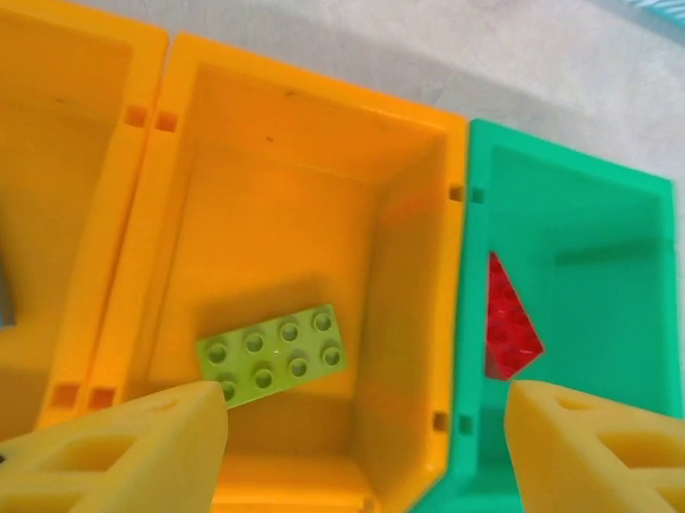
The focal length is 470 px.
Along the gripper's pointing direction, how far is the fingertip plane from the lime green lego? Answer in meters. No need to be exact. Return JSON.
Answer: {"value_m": 0.09}
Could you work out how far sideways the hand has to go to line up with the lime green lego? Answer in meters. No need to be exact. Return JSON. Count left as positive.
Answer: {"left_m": 0.05}
